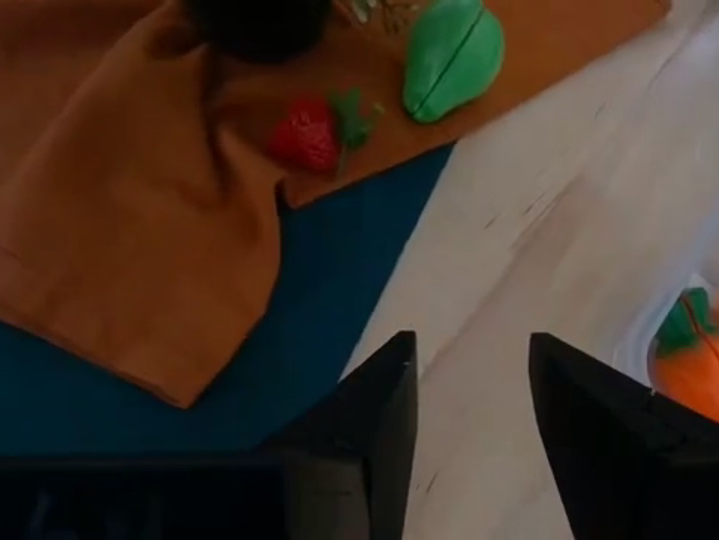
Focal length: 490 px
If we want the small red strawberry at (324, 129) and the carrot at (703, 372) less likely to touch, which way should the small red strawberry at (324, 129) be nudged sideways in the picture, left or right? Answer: left
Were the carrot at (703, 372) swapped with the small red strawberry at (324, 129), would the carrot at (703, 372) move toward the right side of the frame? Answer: no
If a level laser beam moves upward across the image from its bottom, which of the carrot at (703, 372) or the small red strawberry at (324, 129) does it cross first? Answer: the carrot
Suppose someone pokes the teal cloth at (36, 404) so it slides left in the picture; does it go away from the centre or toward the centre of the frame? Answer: away from the centre
